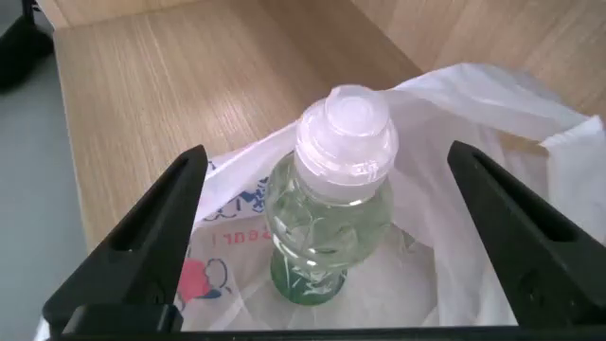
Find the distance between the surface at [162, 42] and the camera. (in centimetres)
Approx. 47.1 centimetres
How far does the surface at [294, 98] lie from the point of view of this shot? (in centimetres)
Approx. 41.5 centimetres
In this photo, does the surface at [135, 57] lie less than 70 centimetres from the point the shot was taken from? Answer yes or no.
Yes
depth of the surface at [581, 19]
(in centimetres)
Approx. 26.7 centimetres
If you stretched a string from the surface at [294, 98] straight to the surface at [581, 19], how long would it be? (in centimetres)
Approx. 29.3 centimetres
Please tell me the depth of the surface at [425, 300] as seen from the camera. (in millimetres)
Approx. 274 millimetres
